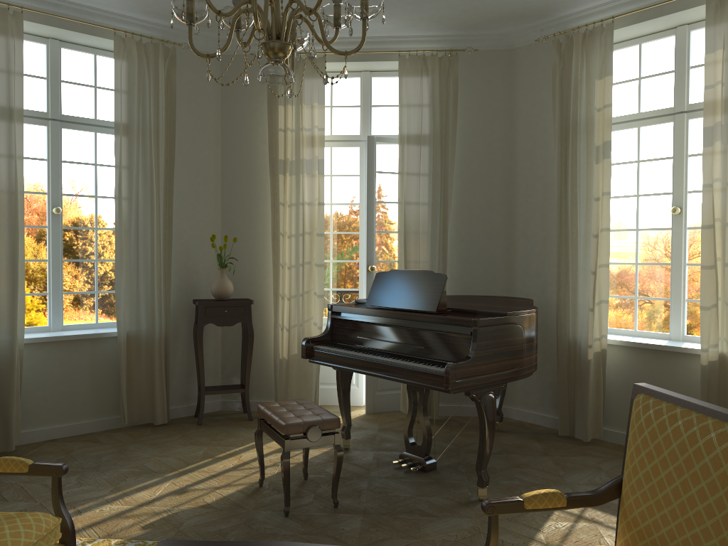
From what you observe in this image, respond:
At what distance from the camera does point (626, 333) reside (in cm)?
544

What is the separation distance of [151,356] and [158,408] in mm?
466

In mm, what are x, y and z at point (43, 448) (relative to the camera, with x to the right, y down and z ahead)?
(-2535, 1387, 4990)

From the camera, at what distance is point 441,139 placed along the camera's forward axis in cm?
585

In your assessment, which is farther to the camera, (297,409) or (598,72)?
(598,72)

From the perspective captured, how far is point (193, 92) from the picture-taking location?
5.99 metres

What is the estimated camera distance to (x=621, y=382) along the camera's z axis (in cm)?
517

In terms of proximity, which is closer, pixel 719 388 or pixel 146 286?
pixel 719 388

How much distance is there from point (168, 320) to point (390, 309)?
7.55 ft

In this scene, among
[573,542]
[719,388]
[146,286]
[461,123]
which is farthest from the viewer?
[461,123]

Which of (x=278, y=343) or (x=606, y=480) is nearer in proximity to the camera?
(x=606, y=480)

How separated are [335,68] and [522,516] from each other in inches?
177

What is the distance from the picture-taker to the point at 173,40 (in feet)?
19.1

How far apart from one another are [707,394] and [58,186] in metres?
5.45

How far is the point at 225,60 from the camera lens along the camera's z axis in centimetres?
616

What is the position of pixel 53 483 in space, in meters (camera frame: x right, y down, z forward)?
(-1.23, 0.83, 2.49)

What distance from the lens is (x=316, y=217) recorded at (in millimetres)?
6034

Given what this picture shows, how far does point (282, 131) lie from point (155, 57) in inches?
50.1

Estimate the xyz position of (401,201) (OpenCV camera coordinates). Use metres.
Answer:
(0.35, -0.67, 5.89)

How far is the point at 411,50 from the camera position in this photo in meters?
5.84

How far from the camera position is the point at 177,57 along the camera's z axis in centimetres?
587

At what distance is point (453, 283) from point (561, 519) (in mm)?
2731

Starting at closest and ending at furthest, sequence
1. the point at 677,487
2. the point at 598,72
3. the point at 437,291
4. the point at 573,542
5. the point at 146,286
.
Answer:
the point at 677,487, the point at 573,542, the point at 437,291, the point at 598,72, the point at 146,286
